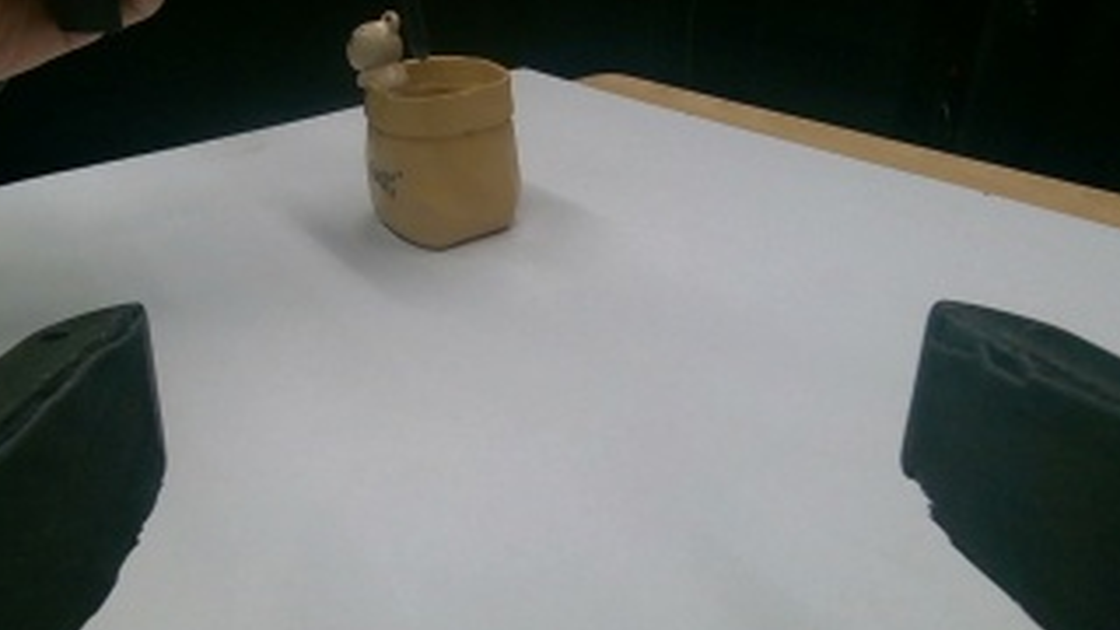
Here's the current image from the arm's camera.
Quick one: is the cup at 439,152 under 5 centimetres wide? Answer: No.
